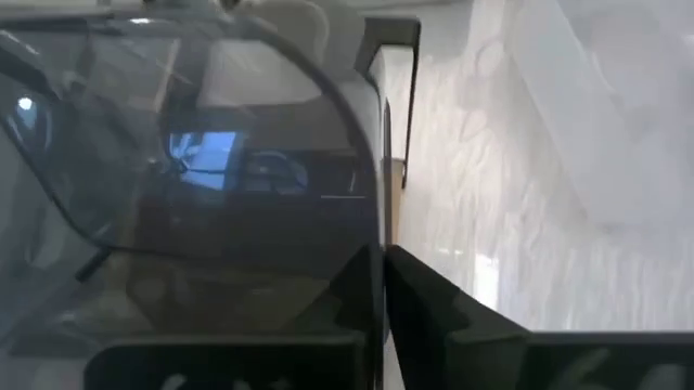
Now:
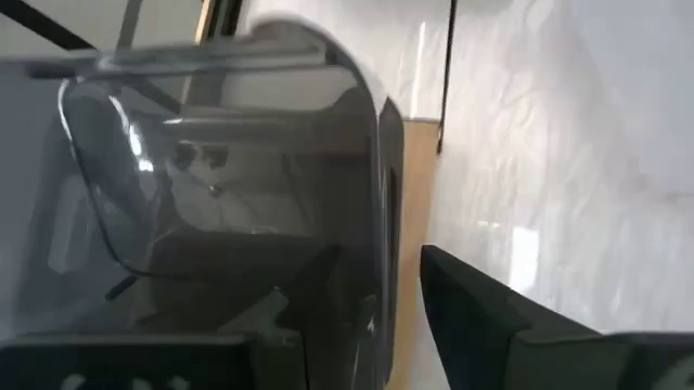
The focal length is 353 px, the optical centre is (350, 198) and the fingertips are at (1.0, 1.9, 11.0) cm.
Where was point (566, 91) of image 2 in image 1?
[515, 131]
